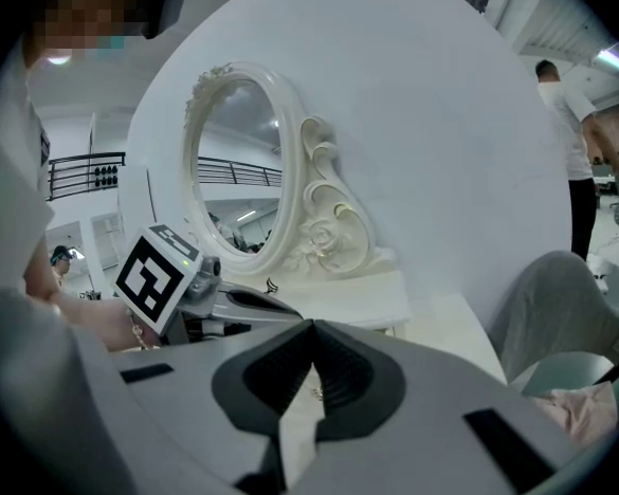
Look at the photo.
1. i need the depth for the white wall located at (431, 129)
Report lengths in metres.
0.200 m
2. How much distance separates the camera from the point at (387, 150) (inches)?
9.8 in
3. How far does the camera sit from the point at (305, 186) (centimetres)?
29.8 cm
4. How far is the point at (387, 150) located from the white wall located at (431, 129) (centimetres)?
9.3 cm
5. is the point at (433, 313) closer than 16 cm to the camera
no
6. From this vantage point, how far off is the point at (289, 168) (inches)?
11.5 in
